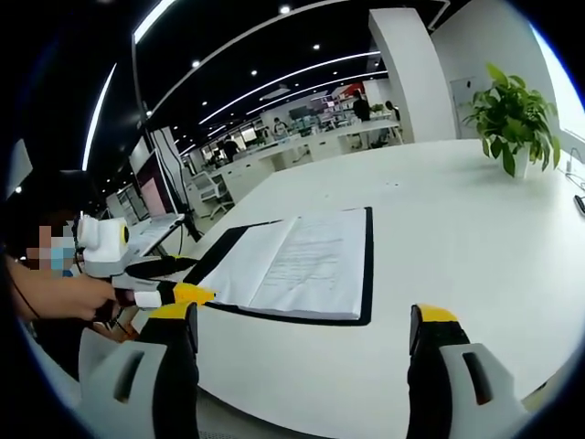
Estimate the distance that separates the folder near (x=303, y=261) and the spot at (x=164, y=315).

It's about 298 millimeters.

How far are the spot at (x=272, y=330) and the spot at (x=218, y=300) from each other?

Roughly 149 millimeters.

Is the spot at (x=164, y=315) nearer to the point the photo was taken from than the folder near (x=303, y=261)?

Yep

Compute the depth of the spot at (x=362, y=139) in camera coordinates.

Maybe 4162 millimeters.

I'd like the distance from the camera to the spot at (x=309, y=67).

The camera is 3741 millimeters from the spot at (x=309, y=67).

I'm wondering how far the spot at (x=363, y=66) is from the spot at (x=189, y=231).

About 6944 millimeters.

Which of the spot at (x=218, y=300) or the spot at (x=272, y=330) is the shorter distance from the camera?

The spot at (x=272, y=330), it seems.

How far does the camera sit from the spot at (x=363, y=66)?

About 4532 millimeters from the camera.

